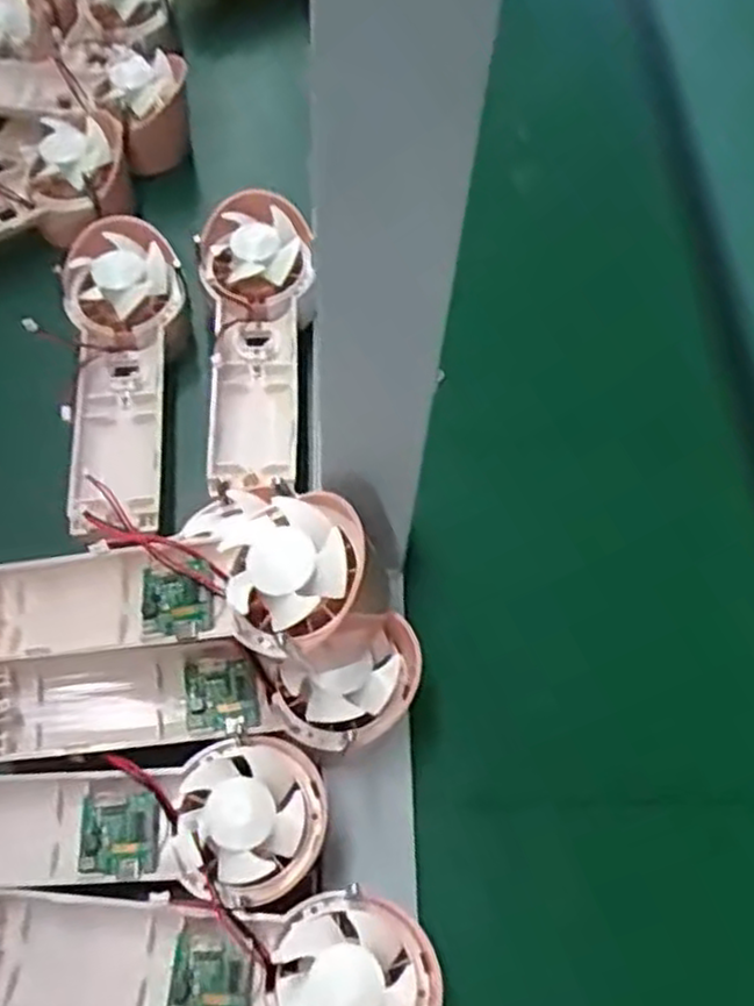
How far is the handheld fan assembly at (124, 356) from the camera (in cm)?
42.3
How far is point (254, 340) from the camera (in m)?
0.418
